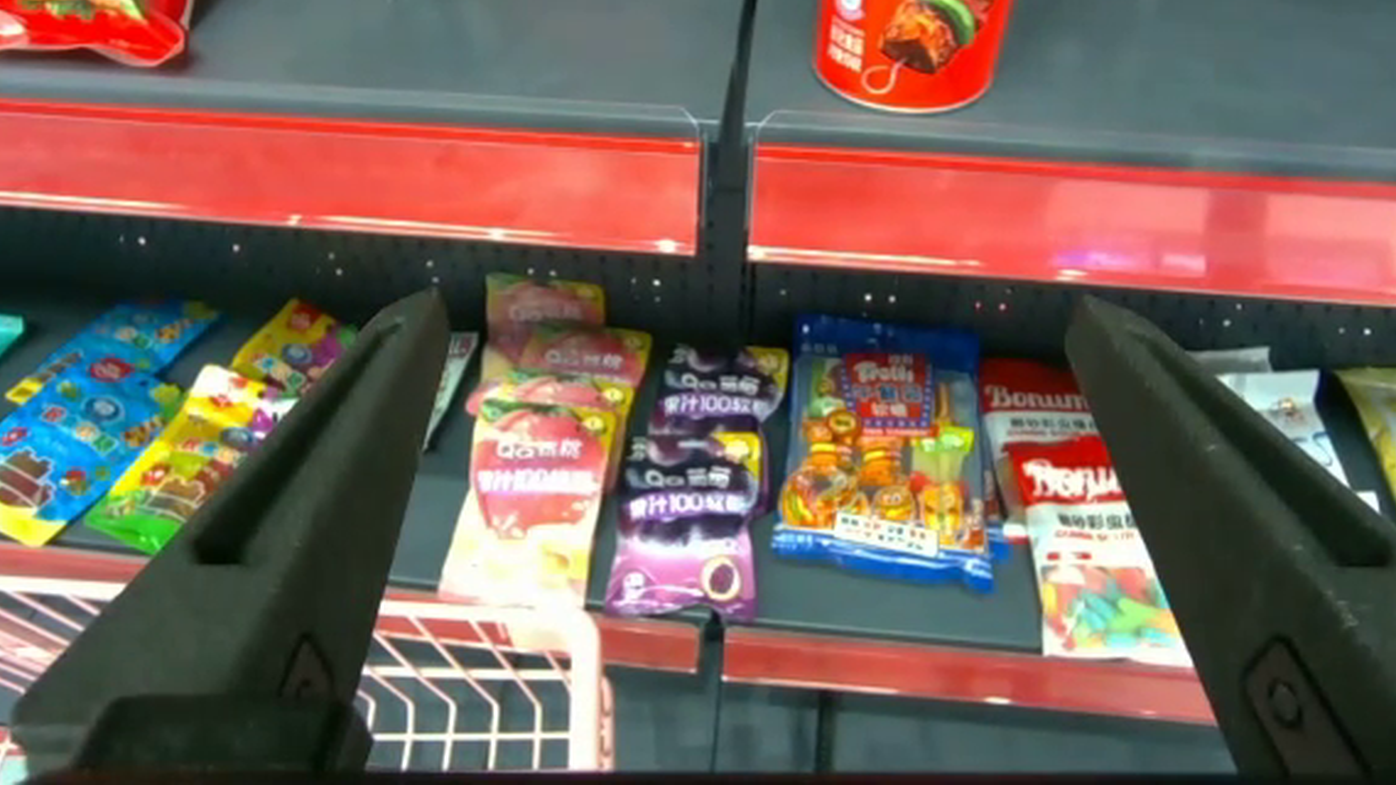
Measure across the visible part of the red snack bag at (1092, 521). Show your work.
True span ≈ 16.2 cm
Edge pixels: (1077, 439), (1117, 659)
Span in the image = √((1117 − 1077)² + (659 − 439)²) = 224 px
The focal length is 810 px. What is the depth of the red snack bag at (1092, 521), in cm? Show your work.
Depth = focal length × true span / span in the image = 810 × 16.2 / 224 = 58.6 cm
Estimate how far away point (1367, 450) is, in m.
0.691
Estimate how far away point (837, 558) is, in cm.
58.8
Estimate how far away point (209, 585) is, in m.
0.074
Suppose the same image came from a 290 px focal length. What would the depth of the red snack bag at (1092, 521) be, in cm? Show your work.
Depth = focal length × true span / span in the image = 290 × 16.2 / 224 = 21.0 cm
